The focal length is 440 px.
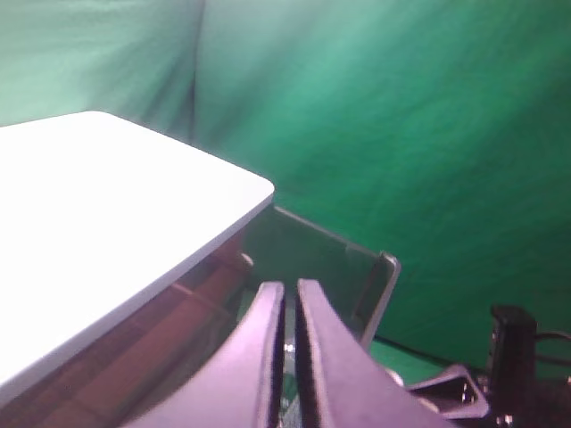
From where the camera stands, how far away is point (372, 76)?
0.513 meters

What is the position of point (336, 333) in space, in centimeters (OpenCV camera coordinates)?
(1.0, 2.7, 8.9)

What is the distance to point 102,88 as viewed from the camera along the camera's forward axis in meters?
0.496

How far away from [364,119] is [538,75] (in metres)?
0.186

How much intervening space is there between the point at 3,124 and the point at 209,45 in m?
0.253

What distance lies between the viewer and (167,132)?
23.60 inches

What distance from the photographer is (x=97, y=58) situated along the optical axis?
48.0 centimetres

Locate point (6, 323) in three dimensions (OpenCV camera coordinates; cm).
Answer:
(-14.2, 6.3, 22.6)

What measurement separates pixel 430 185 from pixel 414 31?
18.1 centimetres

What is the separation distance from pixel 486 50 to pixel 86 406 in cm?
47.6

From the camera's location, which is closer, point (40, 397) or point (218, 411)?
point (218, 411)

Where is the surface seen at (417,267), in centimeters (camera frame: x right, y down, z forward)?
(17.9, 9.2, 59.8)

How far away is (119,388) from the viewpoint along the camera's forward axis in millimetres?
283

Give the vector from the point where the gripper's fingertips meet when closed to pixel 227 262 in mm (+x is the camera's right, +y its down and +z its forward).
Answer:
(-53, 24, 263)

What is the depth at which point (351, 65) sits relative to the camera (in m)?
0.516

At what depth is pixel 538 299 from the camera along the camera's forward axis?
56.5 cm

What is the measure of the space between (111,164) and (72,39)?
0.472 feet

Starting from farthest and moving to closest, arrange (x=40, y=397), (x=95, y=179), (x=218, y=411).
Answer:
(x=95, y=179) > (x=40, y=397) > (x=218, y=411)

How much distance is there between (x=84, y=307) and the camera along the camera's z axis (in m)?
0.248

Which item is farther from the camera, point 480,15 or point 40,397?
point 480,15

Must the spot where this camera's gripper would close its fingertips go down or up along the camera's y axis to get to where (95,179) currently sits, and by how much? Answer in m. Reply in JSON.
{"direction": "up", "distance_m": 0.049}

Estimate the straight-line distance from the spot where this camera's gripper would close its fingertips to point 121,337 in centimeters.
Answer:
18.7

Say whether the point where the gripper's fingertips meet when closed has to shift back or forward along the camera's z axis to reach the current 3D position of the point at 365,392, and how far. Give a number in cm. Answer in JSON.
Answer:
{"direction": "back", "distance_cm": 5.1}

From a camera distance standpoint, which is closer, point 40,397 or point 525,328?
point 40,397

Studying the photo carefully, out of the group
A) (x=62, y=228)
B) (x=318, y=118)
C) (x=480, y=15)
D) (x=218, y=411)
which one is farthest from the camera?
(x=318, y=118)

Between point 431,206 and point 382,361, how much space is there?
0.265 metres

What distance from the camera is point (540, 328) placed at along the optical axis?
22.89 inches
